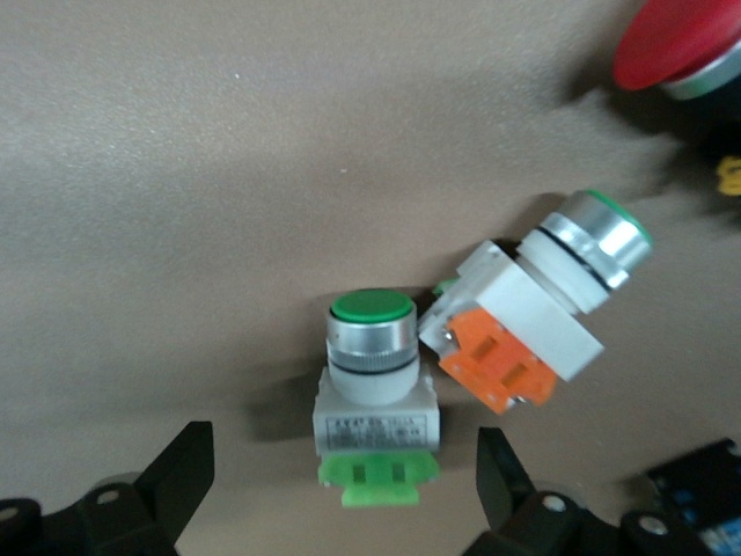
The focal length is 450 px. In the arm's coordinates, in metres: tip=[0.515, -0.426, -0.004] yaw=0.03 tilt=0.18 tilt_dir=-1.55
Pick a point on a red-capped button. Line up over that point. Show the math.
Red-capped button: at (677, 46)
Going straight down, the gripper lands at: (345, 452)
Gap right in the image ~ 0.078 m
Gap up in the image ~ 0.126 m
Image right, in the arm's axes = (cos(yaw), sin(yaw)) = (cos(0.03), sin(0.03)) = (1.000, 0.030)
Image up, in the arm's axes = (-sin(yaw), cos(yaw)) = (-0.030, 1.000)
Move = gap right * image right + gap up * image up = 0.078 * (1.000, 0.030) + 0.126 * (-0.030, 1.000) = (0.074, 0.128) m
Target = tip + move = (0.515, -0.426) + (0.074, 0.128) = (0.589, -0.298) m
Length of the move = sqrt(0.074**2 + 0.128**2) = 0.148 m
Lined up before moving (within 0.02 m)? 0.148 >= 0.02, so no
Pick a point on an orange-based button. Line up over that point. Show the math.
Orange-based button: at (535, 301)
Going straight down, the gripper lands at: (345, 452)
Gap right in the image ~ 0.053 m
Gap up in the image ~ 0.067 m
Image right, in the arm's axes = (cos(yaw), sin(yaw)) = (cos(0.03), sin(0.03)) = (1.000, 0.030)
Image up, in the arm's axes = (-sin(yaw), cos(yaw)) = (-0.030, 1.000)
Move = gap right * image right + gap up * image up = 0.053 * (1.000, 0.030) + 0.067 * (-0.030, 1.000) = (0.051, 0.069) m
Target = tip + move = (0.515, -0.426) + (0.051, 0.069) = (0.566, -0.357) m
Length of the move = sqrt(0.051**2 + 0.069**2) = 0.086 m
Lined up before moving (within 0.02 m)? 0.086 >= 0.02, so no
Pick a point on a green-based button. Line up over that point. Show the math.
Green-based button: at (372, 400)
Going straight down, the gripper lands at: (345, 452)
Gap right in the image ~ 0.010 m
Gap up in the image ~ 0.038 m
Image right, in the arm's axes = (cos(yaw), sin(yaw)) = (cos(0.03), sin(0.03)) = (1.000, 0.030)
Image up, in the arm's axes = (-sin(yaw), cos(yaw)) = (-0.030, 1.000)
Move = gap right * image right + gap up * image up = 0.010 * (1.000, 0.030) + 0.038 * (-0.030, 1.000) = (0.009, 0.038) m
Target = tip + move = (0.515, -0.426) + (0.009, 0.038) = (0.524, -0.388) m
Length of the move = sqrt(0.009**2 + 0.038**2) = 0.039 m
Lined up before moving (within 0.02 m)? 0.039 >= 0.02, so no
